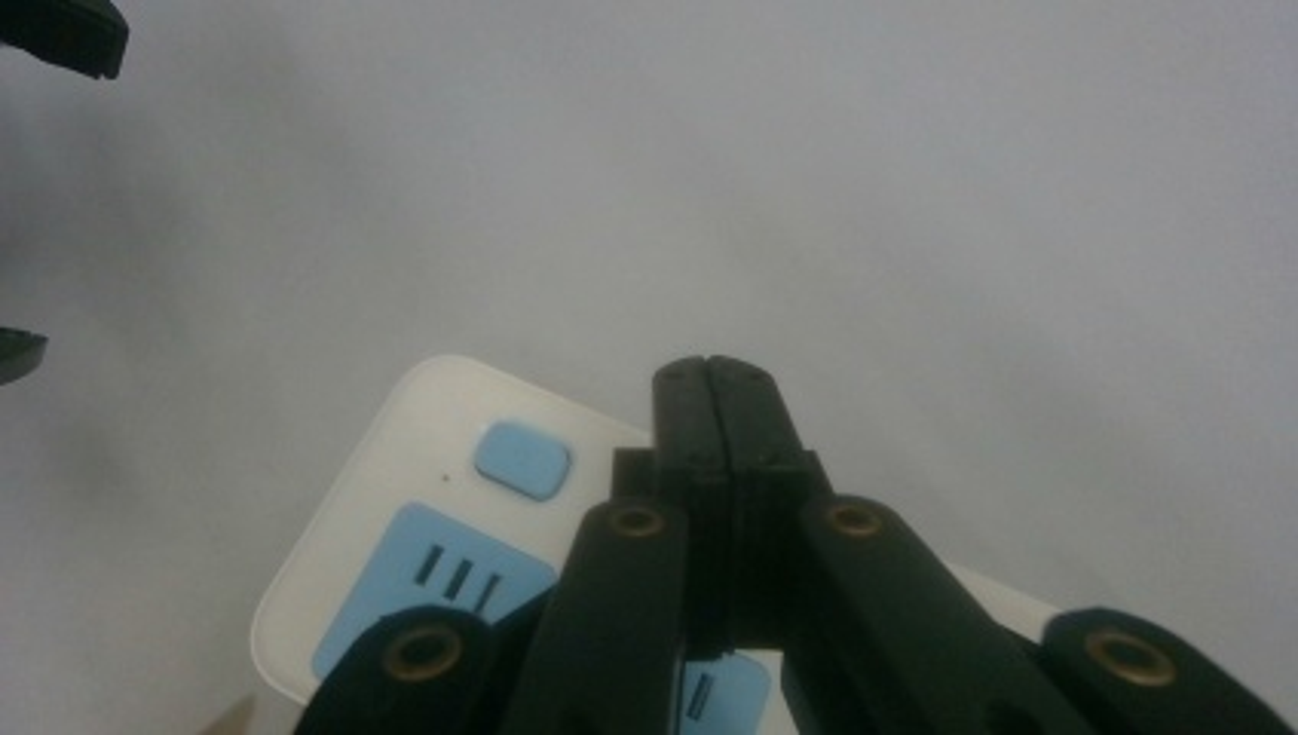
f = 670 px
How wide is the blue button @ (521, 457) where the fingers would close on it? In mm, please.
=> 12 mm
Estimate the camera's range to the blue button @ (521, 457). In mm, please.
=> 131 mm
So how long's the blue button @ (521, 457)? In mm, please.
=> 19 mm
